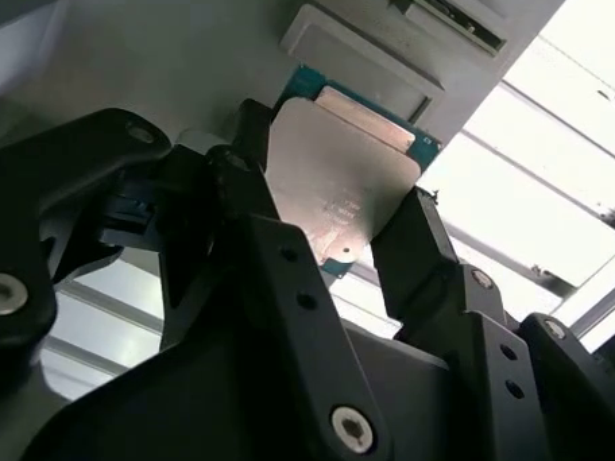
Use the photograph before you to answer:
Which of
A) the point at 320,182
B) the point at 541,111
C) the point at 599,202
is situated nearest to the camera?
the point at 320,182

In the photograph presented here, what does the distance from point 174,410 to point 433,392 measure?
4.2cm

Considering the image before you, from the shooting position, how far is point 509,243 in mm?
236

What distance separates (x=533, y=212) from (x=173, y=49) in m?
0.159

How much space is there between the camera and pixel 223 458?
2.47 inches

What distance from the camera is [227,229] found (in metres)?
0.091

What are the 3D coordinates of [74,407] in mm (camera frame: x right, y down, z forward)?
(-27, 20, 62)

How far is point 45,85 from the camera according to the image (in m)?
0.189

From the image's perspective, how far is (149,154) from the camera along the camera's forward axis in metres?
0.101

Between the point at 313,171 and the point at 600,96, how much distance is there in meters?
0.129

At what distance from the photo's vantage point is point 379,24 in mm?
177

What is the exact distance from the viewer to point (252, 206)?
0.321 ft

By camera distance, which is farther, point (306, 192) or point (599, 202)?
point (599, 202)

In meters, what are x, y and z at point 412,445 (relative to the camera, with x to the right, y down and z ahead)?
(0.014, 0.029, 0.074)

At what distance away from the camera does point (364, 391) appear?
0.229 ft

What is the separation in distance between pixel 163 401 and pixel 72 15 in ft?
0.518

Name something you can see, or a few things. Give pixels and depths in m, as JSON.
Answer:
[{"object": "cpu", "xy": [339, 185], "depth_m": 0.143}]

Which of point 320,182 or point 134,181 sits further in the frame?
point 320,182
